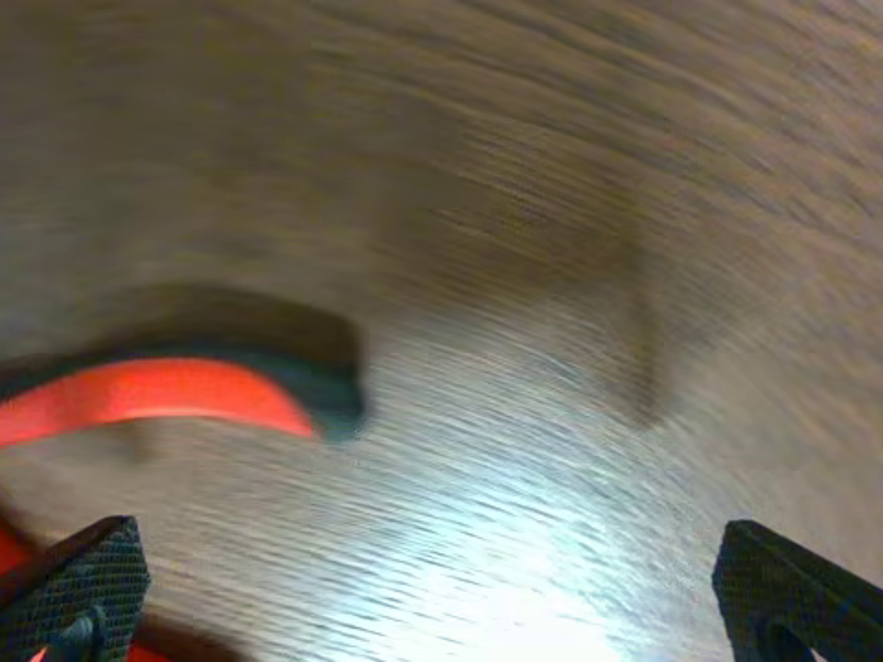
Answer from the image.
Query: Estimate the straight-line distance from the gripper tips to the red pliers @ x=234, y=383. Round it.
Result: 4 centimetres
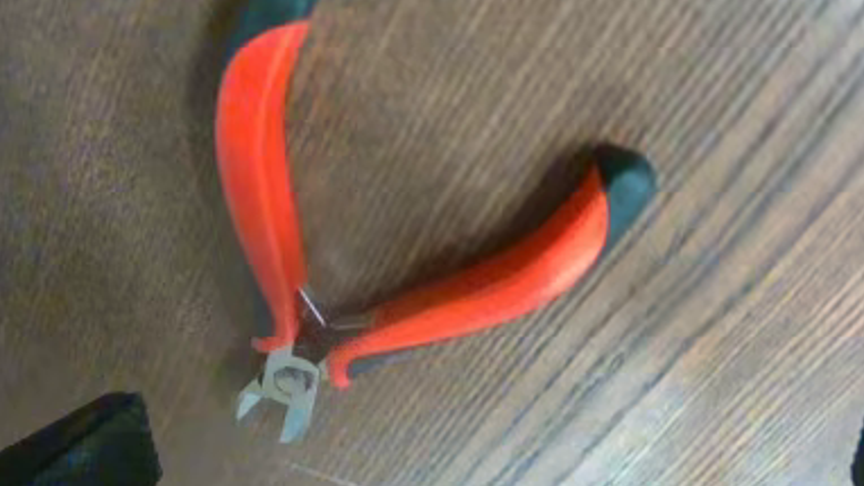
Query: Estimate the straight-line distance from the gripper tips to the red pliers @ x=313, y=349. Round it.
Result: 8 centimetres
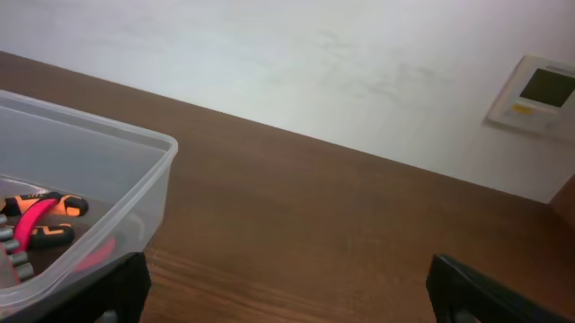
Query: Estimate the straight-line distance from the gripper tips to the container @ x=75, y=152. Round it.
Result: 30 centimetres
